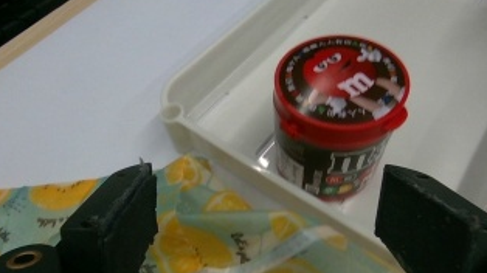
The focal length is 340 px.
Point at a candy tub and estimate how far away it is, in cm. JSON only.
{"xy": [338, 118], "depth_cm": 15.0}
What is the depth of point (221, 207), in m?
0.18
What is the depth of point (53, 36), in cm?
35.1
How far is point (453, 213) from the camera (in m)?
0.07
